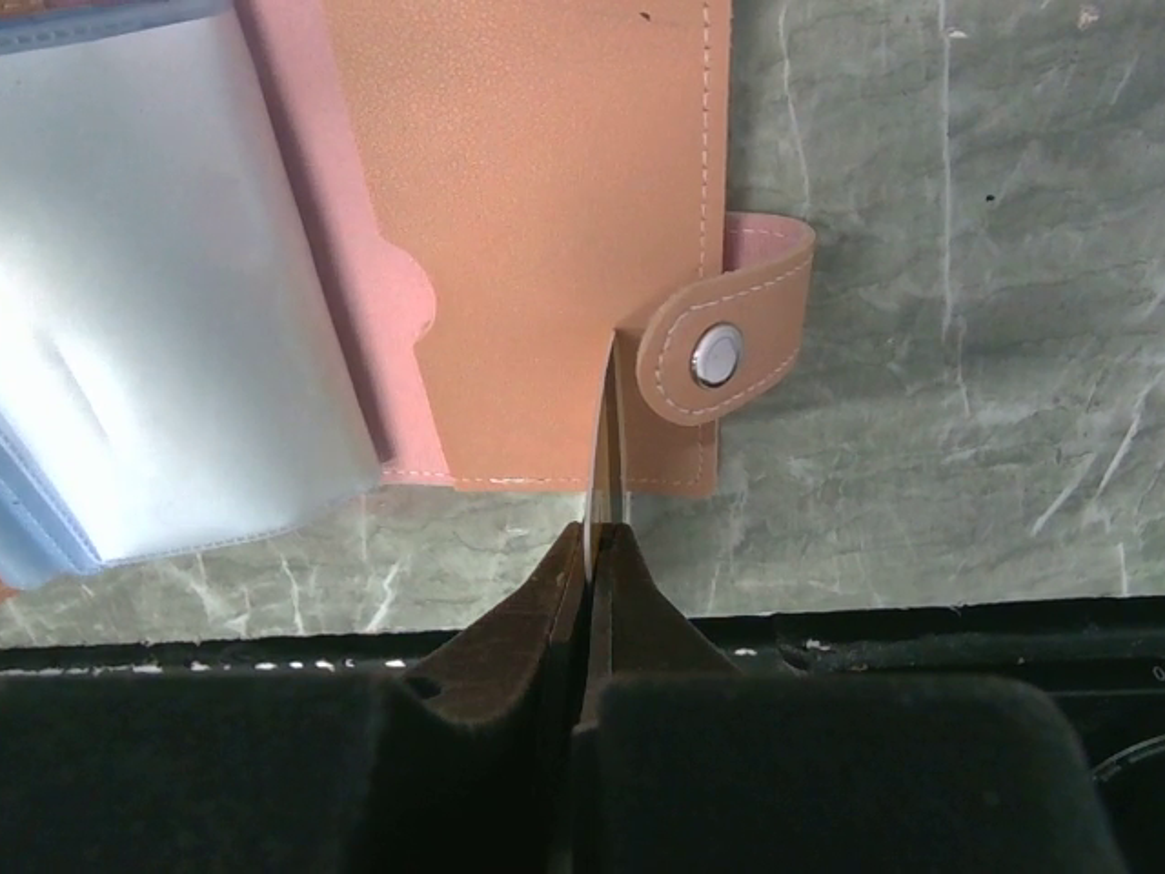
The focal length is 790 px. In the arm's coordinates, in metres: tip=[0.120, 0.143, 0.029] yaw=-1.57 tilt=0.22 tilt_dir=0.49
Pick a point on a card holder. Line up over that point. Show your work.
Card holder: pixel (95, 381)
Going straight down, the gripper lands at: (608, 476)
Error right in the picture ≈ -0.084 m
Error up in the picture ≈ 0.032 m
Picture right, in the arm's axes = (cos(yaw), sin(yaw)) = (cos(-1.57), sin(-1.57)) = (0.001, -1.000)
Picture up, in the arm's axes = (-sin(yaw), cos(yaw)) = (1.000, 0.001)
Move = error right · picture right + error up · picture up = -0.084 · (0.001, -1.000) + 0.032 · (1.000, 0.001) = (0.032, 0.084) m
Goal = tip + move = (0.120, 0.143) + (0.032, 0.084) = (0.152, 0.227) m
Distance to move = √(0.032² + 0.084²) = 0.090 m
Already lined up (within 0.02 m)? 0.090 ≥ 0.02, so no
